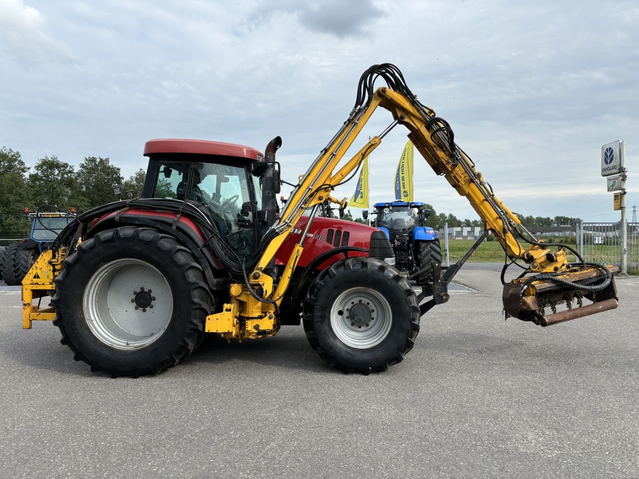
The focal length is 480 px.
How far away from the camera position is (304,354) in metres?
5.19

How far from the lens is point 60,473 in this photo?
2.65 meters

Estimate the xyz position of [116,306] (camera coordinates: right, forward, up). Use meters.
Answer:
(-2.01, 4.70, -0.66)

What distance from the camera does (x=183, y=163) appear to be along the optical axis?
4938mm

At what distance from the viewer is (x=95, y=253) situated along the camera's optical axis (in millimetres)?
4426

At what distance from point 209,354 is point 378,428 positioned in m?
2.51

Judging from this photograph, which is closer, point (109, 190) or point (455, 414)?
point (455, 414)

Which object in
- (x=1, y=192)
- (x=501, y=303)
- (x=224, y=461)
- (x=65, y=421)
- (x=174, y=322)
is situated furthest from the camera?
(x=1, y=192)

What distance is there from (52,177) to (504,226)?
1755 inches

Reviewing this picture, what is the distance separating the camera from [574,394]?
3.85 meters

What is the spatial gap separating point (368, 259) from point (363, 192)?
15079mm

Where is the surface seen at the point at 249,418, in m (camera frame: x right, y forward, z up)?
(-0.50, 3.40, -1.28)

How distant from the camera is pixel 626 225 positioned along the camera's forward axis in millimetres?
14906

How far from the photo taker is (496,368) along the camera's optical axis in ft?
15.1

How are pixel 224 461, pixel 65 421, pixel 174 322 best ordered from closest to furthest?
pixel 224 461, pixel 65 421, pixel 174 322

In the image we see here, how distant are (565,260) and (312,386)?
308cm

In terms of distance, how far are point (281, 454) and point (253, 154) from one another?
3182mm

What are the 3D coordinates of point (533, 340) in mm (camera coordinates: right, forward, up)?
(2616, 5801, -1233)

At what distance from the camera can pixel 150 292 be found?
15.4ft

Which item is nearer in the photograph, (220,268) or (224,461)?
(224,461)

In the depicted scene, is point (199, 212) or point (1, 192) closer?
point (199, 212)

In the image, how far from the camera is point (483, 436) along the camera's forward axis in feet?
10.1

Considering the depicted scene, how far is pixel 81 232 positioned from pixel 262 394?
2.71 metres
